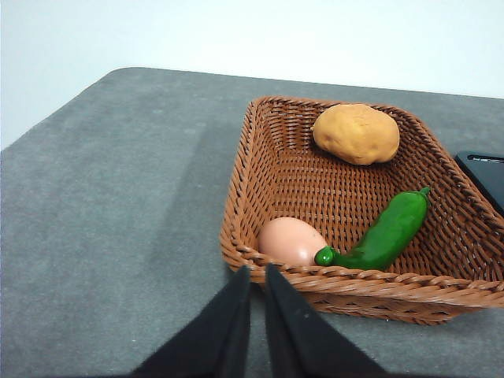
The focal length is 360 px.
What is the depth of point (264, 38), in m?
0.678
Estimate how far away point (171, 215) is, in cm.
33.0
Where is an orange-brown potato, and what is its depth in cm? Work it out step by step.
Location: (356, 133)
Endpoints: (320, 115), (396, 152)
Size in pixels = sqrt((396 - 320)^2 + (152 - 115)^2) = 85 px
Actual size ≈ 9.1 cm
Distance = focal length * actual size / size in pixels = 360 * 9.1 / 85 = 38.5 cm
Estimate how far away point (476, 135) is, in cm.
55.3
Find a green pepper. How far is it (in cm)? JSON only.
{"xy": [386, 231], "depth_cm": 27.4}
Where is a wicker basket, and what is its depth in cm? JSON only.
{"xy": [252, 157], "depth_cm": 30.9}
